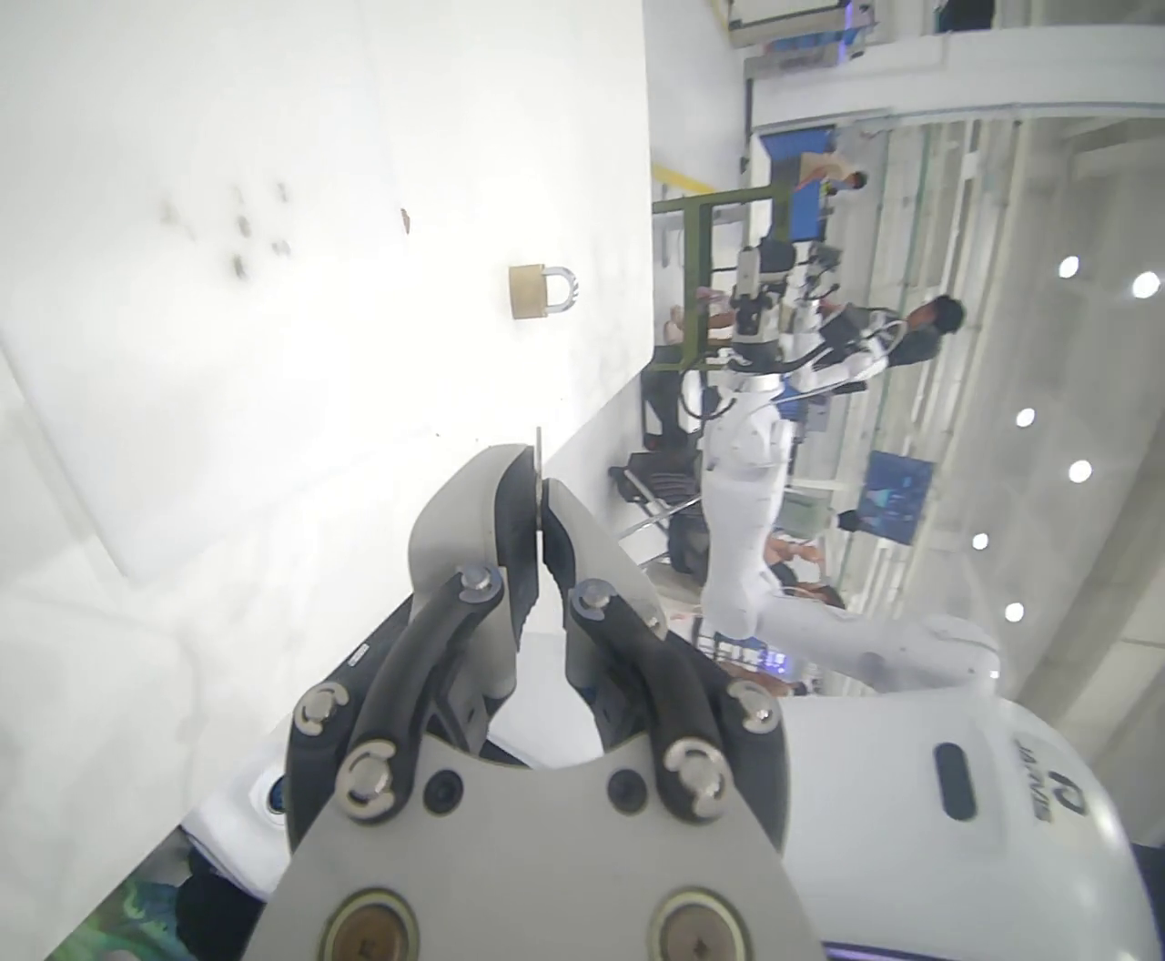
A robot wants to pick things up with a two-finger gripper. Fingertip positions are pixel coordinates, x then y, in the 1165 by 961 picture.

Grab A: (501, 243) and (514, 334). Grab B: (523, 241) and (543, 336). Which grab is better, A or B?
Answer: B

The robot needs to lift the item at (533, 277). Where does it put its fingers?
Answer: [[541, 259], [547, 324]]

